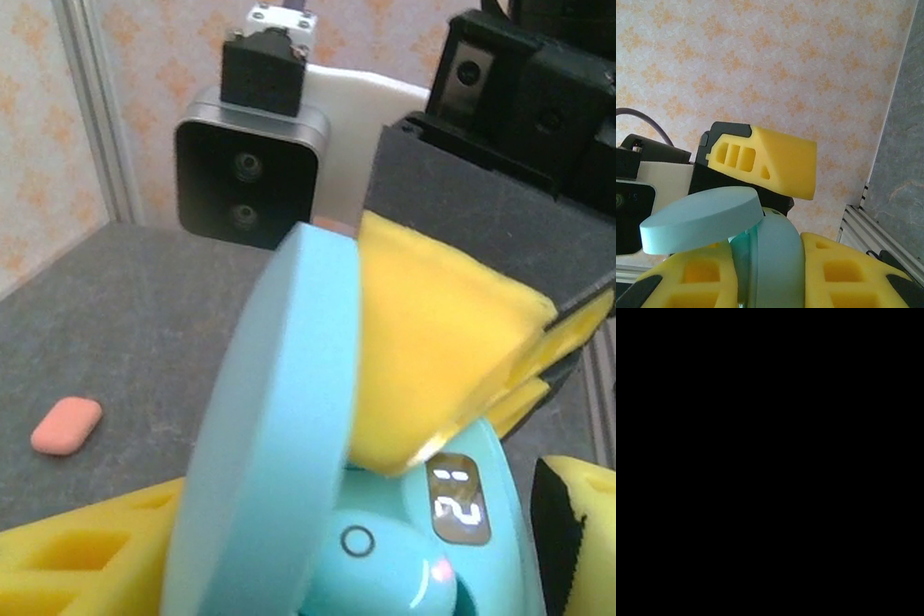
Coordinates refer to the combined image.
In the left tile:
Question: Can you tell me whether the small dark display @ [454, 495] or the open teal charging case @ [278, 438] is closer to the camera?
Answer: The open teal charging case

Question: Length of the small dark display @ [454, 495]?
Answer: 1.4 cm

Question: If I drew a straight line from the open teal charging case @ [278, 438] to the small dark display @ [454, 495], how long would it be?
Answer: 3.6 cm

